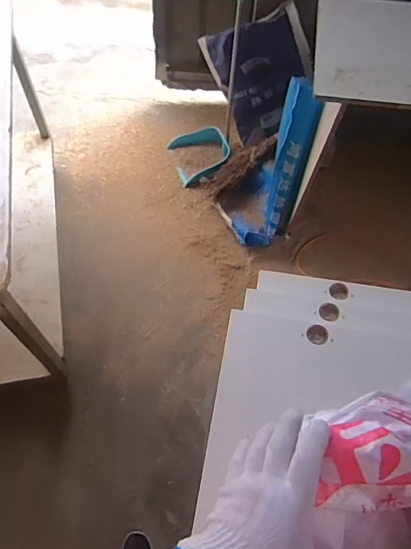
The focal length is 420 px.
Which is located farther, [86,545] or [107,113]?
[107,113]

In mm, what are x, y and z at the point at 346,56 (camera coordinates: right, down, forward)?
(436, -670, 1399)

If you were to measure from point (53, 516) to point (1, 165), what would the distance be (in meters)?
1.167

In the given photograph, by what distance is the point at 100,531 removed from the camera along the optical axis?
1.363 meters

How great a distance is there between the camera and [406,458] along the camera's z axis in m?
0.373

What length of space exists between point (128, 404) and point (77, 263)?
0.730 m

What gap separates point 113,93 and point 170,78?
399 millimetres

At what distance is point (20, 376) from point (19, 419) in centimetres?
18.1

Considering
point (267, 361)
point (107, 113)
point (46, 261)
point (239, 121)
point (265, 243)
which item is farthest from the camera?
point (107, 113)

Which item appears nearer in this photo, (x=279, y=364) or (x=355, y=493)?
(x=355, y=493)

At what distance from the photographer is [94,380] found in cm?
162.5

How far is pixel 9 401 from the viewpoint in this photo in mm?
1487

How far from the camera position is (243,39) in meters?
1.952

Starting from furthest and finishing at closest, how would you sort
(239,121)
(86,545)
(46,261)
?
(239,121)
(46,261)
(86,545)

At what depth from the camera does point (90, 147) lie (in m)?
2.373

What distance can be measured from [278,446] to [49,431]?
52.80 inches

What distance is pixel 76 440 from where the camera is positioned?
149.1 centimetres

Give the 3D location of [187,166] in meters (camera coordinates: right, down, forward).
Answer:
(-0.097, -0.566, 2.294)

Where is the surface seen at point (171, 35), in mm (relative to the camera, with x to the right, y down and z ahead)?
(-178, -1220, 2286)

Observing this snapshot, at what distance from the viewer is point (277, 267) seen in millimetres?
1948

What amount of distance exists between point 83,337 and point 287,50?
1495mm

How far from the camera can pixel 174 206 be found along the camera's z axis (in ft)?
7.110

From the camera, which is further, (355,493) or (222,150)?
(222,150)
